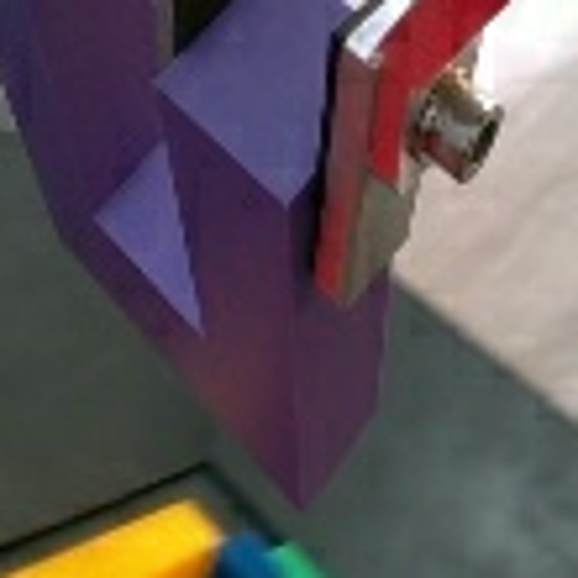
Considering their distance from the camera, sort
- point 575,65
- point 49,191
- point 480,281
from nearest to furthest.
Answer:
point 49,191 → point 575,65 → point 480,281

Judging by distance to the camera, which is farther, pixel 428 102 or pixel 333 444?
pixel 333 444

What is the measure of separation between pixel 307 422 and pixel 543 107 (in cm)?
60.6

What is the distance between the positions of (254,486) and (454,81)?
575 mm

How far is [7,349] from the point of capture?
527 mm

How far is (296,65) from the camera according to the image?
0.136m

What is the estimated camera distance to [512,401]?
0.661 m

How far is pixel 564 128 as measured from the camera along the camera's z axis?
71.8 centimetres

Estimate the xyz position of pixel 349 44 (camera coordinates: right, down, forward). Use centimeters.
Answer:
(0.8, -2.4, 11.1)

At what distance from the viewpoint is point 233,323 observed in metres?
0.167

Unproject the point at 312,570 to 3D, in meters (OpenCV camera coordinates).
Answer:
(0.016, 0.151, 0.584)

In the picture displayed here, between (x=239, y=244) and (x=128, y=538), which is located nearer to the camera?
(x=239, y=244)

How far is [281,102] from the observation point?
133 millimetres

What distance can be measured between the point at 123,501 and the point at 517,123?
1.362 ft

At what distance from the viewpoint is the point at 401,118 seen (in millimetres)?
114

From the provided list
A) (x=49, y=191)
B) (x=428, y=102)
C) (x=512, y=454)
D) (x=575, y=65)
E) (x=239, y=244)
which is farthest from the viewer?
(x=575, y=65)

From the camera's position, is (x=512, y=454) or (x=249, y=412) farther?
(x=512, y=454)

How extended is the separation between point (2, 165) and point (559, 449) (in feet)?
1.438

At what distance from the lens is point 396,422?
0.667 m

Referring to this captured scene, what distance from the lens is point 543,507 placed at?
623 mm

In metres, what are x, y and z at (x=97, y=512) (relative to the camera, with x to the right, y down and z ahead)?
(-0.138, 0.121, 0.581)

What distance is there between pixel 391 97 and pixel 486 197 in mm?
663

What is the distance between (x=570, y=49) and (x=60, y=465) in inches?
19.10
